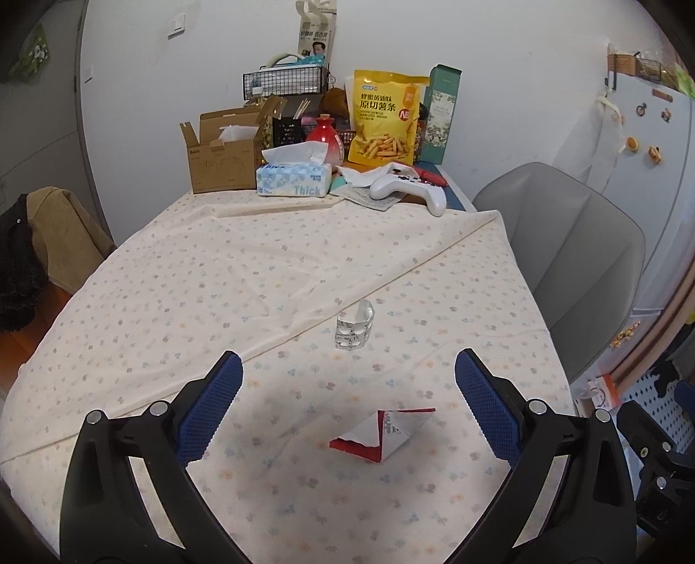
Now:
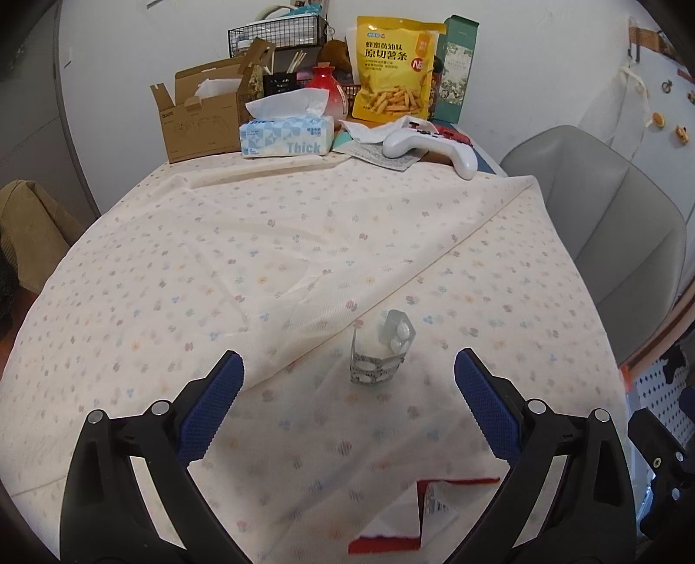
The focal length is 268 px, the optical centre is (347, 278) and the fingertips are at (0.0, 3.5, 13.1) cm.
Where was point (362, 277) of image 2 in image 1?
[346, 285]
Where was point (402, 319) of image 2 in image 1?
[368, 305]
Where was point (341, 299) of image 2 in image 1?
[331, 297]
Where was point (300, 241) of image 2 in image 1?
[304, 261]
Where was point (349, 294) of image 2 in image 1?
[337, 294]
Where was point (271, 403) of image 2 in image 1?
[283, 358]
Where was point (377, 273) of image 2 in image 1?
[356, 283]
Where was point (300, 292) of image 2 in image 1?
[304, 293]
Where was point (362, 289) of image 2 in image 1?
[345, 292]
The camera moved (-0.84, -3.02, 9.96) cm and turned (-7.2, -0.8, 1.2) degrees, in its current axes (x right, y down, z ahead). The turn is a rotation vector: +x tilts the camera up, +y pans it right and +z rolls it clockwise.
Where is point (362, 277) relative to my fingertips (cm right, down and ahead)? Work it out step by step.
Same point in image 1: (346, 285)
Lens distortion: small
Without the rotation = (346, 285) rotated by (7.2, 0.8, -1.2) degrees = (350, 251)
Disparity in y = 251 - 277 = -26 px
Pixels from centre = 251 - 278 = -27 px
Depth = (focal length · move down - pixels from centre · move ahead) / disparity = (268 · (-3.02) - (-27) · 9.96) / (-26) = (-809.36 - (-268.92)) / (-26) = -540.44 / (-26) = 20.8 cm
Right of the camera = (x - centre x) · depth / focal length = (362 - 347) · 20.8 / 268 = 1.2 cm
Down from the camera = (y - centre y) · depth / focal length = (277 - 278) · 20.8 / 268 = -0.1 cm
Offset = (right, down, depth) - fingertips = (1.2, -0.1, 20.8) - (0.0, 3.5, 13.1) = (1.2, -3.6, 7.7) cm
Between the fingers? no
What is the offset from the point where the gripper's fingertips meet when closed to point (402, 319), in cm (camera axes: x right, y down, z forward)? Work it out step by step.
Same point in image 1: (368, 305)
Lens distortion: small
Without the rotation = (368, 305) rotated by (7.2, 0.8, -1.2) degrees = (372, 271)
Disparity in y = 271 - 319 = -48 px
Pixels from centre = 271 - 278 = -7 px
Depth = (focal length · move down - pixels from centre · move ahead) / disparity = (268 · (-3.02) - (-7) · 9.96) / (-48) = (-809.36 - (-69.72)) / (-48) = -739.64 / (-48) = 15.4 cm
Right of the camera ≈ 3.3 cm
Down from the camera ≈ 2.5 cm
Offset = (right, down, depth) - fingertips = (3.3, 2.5, 15.4) - (0.0, 3.5, 13.1) = (3.3, -1.0, 2.3) cm
Between the fingers? no
